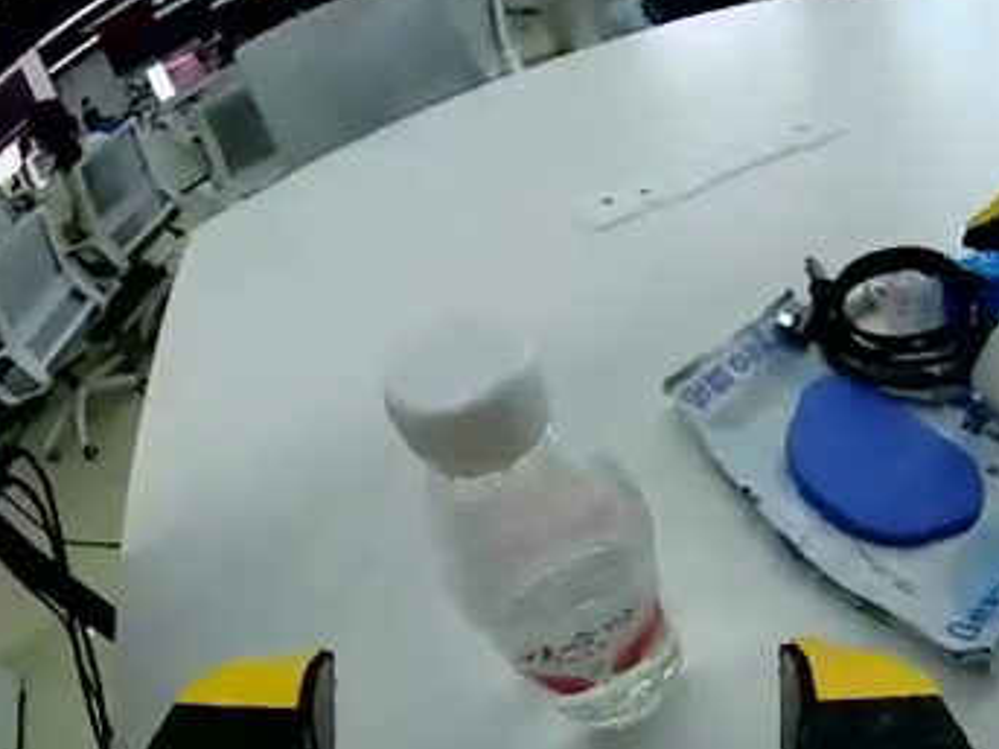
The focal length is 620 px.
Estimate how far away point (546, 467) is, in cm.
12.8
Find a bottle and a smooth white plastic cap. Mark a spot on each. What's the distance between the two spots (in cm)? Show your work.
Bottle: at (546, 534), depth: about 13.2 cm
Smooth white plastic cap: at (467, 403), depth: about 11.0 cm
Offset across the image: about 3.2 cm
Depth offset = 13.2 - 11.0 = 2.2 cm
Total distance = sqrt(offset across the image^2 + depth offset^2) = sqrt(3.2^2 + 2.2^2) = 3.9 cm
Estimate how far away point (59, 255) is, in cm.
183.5
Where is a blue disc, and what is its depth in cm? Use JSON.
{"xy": [869, 464], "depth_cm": 25.6}
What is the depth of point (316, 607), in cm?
29.9
